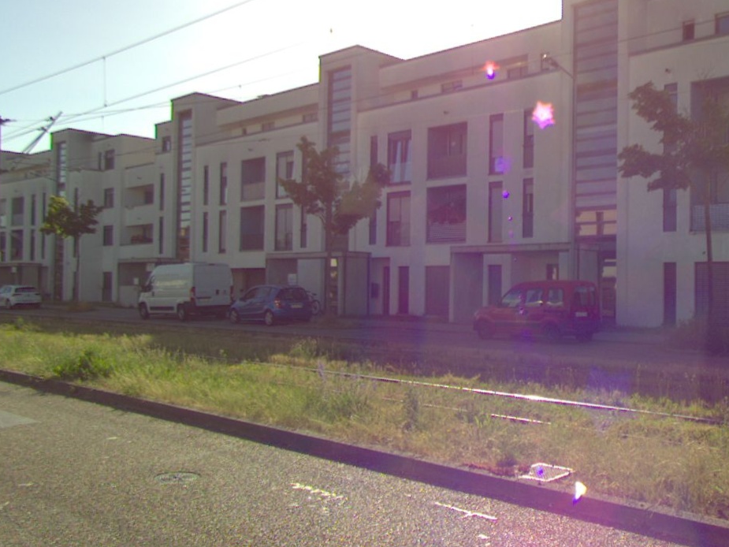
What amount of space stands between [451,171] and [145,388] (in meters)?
26.4

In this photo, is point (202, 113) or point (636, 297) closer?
point (636, 297)

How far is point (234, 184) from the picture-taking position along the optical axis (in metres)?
48.2

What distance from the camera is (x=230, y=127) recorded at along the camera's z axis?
51.6 meters

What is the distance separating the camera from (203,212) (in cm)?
5090

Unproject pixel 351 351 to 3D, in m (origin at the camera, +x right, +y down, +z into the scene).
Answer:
(-0.23, 1.73, 18.18)

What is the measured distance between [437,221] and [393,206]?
2.57m

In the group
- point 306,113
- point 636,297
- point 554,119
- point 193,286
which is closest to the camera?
point 636,297

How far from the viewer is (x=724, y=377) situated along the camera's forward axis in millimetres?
12396

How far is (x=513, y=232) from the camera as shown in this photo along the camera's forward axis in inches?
1256

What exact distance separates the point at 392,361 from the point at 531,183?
17.1 metres

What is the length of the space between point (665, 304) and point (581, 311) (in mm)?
7459

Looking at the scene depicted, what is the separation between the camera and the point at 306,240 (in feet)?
140

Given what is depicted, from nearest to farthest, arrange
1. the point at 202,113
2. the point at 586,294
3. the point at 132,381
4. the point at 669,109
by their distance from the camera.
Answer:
the point at 132,381, the point at 669,109, the point at 586,294, the point at 202,113

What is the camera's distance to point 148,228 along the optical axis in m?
62.0

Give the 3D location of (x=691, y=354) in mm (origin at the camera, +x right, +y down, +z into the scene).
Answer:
(7783, 1888, 17781)

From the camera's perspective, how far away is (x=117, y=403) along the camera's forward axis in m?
10.0

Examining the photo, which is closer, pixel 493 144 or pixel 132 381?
pixel 132 381

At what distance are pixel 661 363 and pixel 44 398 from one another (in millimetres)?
10926

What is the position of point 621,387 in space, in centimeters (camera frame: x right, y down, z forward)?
(403, 175, 1191)

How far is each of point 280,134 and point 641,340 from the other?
2752 centimetres

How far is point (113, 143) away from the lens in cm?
6374

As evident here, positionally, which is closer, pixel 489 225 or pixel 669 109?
pixel 669 109
